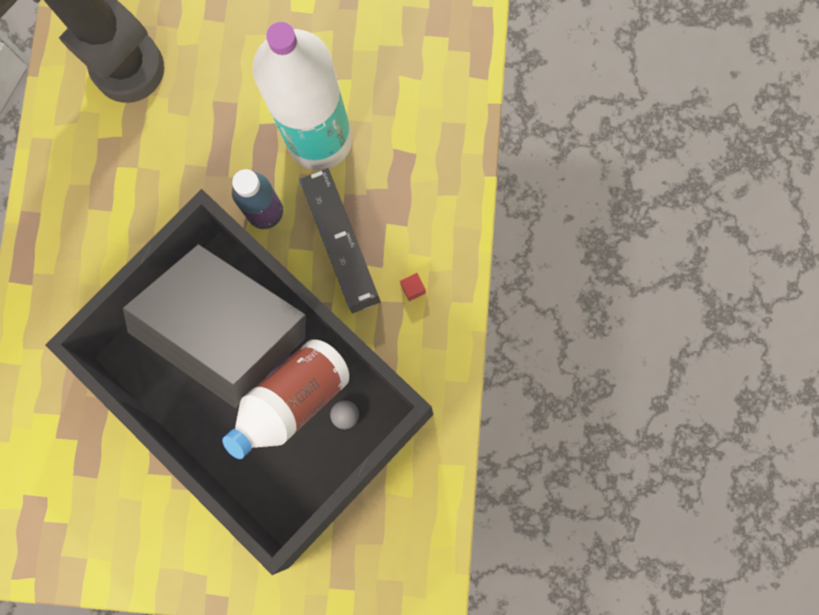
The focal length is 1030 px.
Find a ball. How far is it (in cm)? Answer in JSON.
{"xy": [345, 414], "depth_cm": 126.5}
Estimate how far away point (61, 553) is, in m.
1.287
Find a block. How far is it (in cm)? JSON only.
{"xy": [413, 286], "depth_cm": 130.4}
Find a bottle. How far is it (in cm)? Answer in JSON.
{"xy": [287, 398], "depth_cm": 113.8}
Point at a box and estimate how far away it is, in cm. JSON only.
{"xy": [339, 241], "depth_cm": 129.8}
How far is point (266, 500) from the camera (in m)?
1.285
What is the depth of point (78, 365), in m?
1.207
